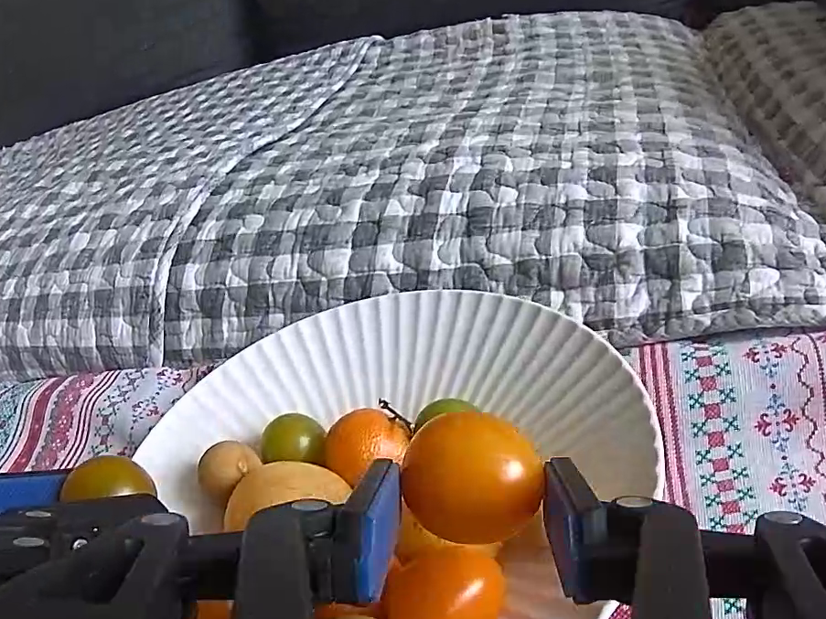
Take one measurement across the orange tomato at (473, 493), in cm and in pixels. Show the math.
Physical size ~ 2.9 cm
Endpoints: (473, 410), (473, 545)
Size in the image = 545 - 410 = 135 px
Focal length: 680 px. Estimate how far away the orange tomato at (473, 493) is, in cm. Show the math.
Depth = focal length * physical size / size in the image = 680 * 2.9 / 135 = 14.6 cm
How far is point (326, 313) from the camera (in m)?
0.319
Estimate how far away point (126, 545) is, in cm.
8.2
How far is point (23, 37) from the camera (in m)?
0.856
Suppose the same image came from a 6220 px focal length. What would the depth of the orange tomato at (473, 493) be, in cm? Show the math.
Depth = focal length * physical size / size in the image = 6220 * 2.9 / 135 = 133.6 cm
